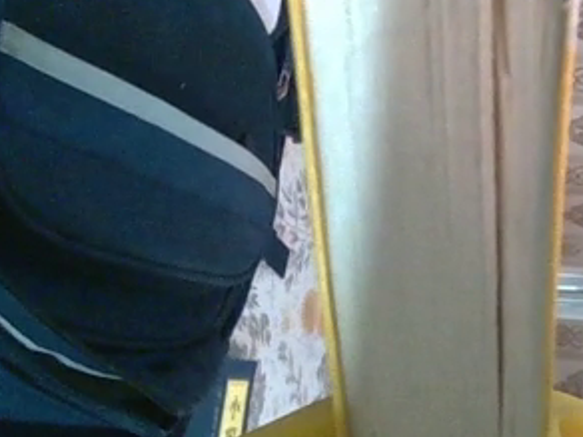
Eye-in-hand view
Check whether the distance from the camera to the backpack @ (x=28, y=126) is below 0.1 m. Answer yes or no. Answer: no
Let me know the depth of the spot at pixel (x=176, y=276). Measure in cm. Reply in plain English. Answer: The spot at pixel (x=176, y=276) appears at a camera distance of 34.5 cm.
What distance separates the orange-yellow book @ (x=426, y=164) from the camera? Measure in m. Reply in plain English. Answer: The camera is separated from the orange-yellow book @ (x=426, y=164) by 0.049 m.
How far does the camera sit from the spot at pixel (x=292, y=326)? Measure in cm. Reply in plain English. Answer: The depth of the spot at pixel (x=292, y=326) is 67.6 cm.
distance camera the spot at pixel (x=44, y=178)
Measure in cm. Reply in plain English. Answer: From where the picture was taken, the spot at pixel (x=44, y=178) is about 26.6 cm away.
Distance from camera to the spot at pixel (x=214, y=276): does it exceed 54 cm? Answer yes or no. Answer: no
